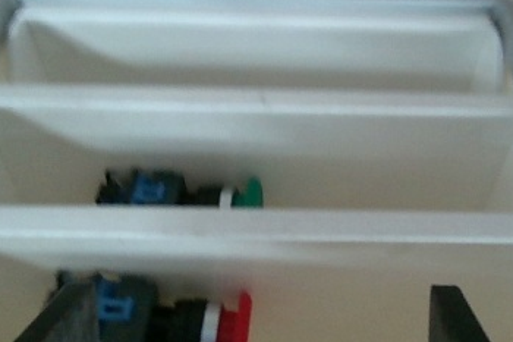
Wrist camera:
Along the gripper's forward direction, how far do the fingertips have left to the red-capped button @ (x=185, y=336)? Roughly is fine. 4 centimetres
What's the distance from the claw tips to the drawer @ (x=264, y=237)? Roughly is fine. 4 centimetres
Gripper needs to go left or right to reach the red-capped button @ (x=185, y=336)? left
